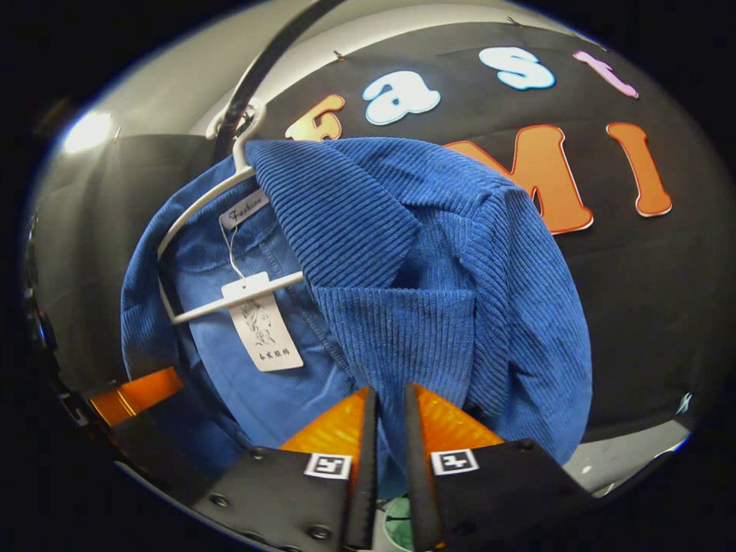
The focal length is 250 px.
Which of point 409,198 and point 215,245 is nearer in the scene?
point 409,198

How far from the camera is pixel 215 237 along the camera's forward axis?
18.2cm

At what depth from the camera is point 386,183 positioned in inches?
5.66

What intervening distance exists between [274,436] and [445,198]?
284 millimetres

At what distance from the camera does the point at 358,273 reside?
13.2cm

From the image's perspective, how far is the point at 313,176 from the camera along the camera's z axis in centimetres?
13.4

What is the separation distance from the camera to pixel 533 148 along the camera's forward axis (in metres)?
0.42

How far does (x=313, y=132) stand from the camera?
29.07 inches

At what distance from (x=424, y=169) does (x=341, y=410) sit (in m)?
0.16

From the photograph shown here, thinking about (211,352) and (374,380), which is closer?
(374,380)

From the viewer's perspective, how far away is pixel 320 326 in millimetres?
188

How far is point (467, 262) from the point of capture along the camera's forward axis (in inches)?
4.92

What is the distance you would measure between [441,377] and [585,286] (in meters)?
0.64

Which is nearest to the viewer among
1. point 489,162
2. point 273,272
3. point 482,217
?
point 482,217

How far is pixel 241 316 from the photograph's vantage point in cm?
19.1

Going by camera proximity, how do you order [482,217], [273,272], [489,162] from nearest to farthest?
[482,217] → [273,272] → [489,162]

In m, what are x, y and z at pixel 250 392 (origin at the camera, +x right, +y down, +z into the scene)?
(-0.117, 0.128, 0.195)

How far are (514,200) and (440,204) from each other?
0.05 meters

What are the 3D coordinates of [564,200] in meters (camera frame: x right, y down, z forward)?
(0.472, -0.215, 0.427)

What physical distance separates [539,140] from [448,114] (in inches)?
10.07

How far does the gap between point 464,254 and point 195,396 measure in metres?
0.31

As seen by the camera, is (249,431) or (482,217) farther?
(249,431)

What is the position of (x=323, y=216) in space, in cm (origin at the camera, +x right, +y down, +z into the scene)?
(-2.5, -3.8, 13.2)
